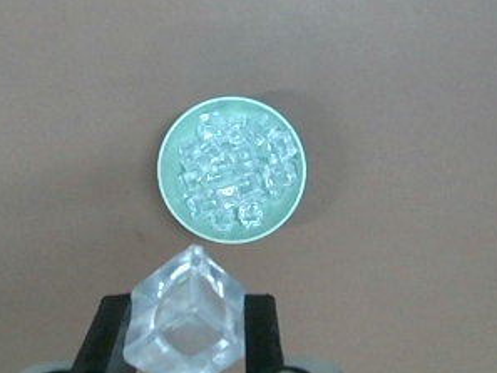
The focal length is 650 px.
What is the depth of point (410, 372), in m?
0.646
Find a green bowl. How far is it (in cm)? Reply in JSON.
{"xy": [276, 213], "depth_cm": 59.6}
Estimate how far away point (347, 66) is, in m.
0.629
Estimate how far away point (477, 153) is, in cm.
63.0
